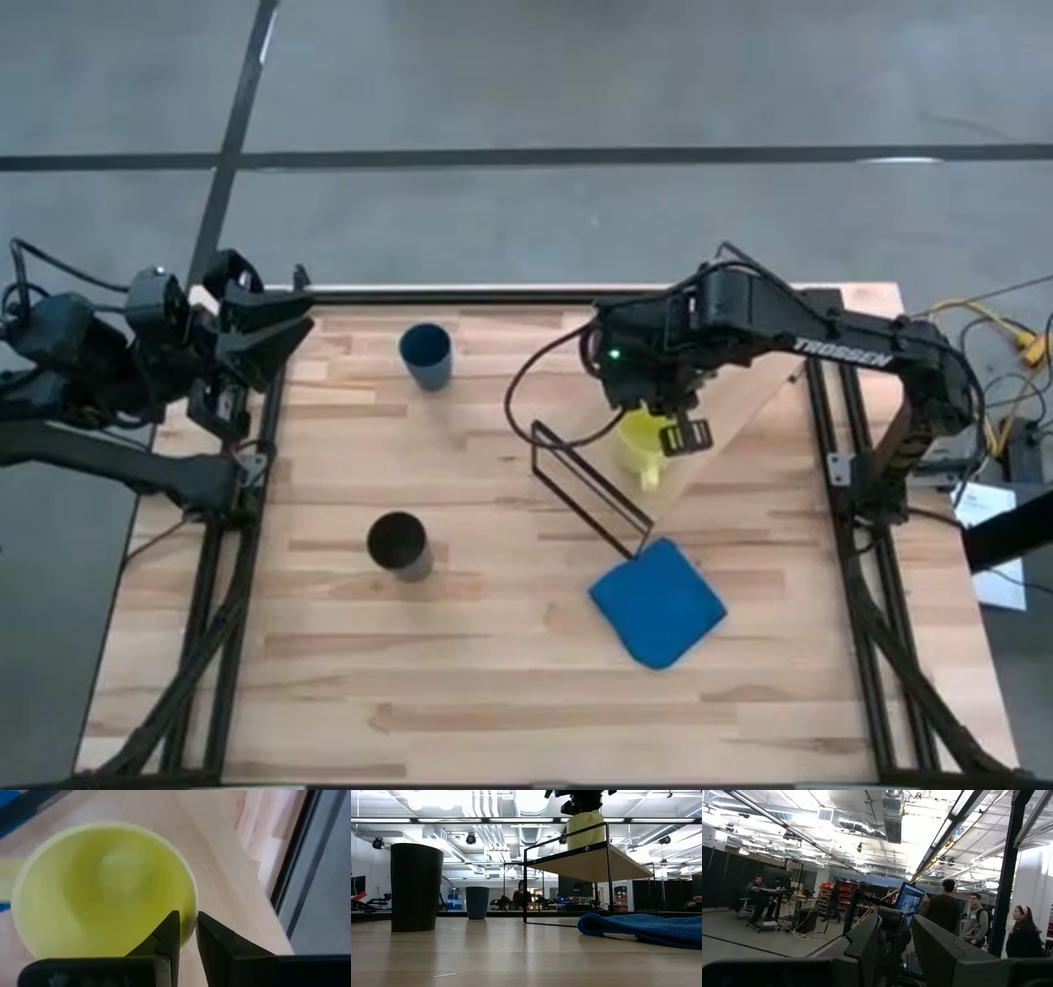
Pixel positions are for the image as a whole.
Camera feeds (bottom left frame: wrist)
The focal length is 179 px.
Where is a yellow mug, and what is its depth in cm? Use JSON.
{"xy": [104, 888], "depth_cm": 13.7}
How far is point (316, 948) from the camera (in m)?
1.771
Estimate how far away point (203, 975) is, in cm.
23.5
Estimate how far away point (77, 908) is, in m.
0.121
